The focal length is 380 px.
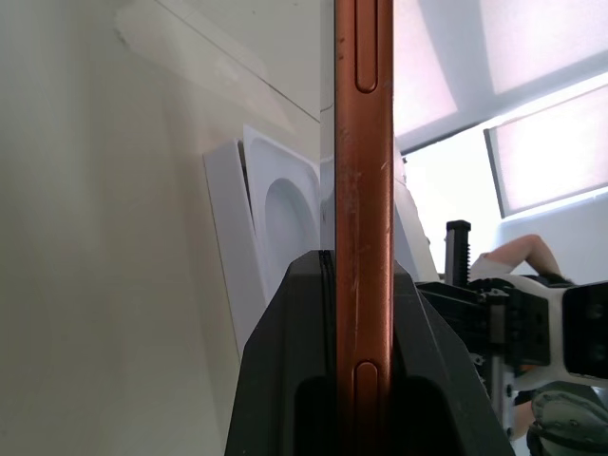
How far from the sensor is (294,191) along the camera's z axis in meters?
0.269

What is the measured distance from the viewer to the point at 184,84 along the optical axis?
0.702 ft

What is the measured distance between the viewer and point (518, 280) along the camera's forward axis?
209 mm

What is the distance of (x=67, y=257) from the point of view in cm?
12.3

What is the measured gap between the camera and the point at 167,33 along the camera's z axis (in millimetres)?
215

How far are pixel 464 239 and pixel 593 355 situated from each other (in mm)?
81

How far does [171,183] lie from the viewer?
0.589 ft

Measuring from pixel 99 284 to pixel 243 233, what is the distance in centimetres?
7.8

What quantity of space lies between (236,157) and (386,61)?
0.484 feet

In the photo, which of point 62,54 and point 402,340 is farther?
point 62,54

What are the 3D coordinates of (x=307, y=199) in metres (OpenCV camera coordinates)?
(0.002, -0.022, 0.278)

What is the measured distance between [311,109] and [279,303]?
0.354m

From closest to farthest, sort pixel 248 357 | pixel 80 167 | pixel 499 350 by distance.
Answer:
pixel 248 357, pixel 80 167, pixel 499 350

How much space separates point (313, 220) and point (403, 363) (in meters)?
0.221

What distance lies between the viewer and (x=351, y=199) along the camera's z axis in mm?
61

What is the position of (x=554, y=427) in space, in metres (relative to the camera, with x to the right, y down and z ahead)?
(0.187, 0.148, 0.277)

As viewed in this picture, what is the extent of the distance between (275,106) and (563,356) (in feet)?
0.872

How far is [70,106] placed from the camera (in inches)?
5.62

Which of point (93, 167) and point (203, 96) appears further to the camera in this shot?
point (203, 96)

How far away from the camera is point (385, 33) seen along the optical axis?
0.062m

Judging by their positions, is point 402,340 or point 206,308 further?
point 206,308

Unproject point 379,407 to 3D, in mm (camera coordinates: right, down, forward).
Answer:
(12, 28, 59)

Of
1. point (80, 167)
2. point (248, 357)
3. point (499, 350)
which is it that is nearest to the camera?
point (248, 357)
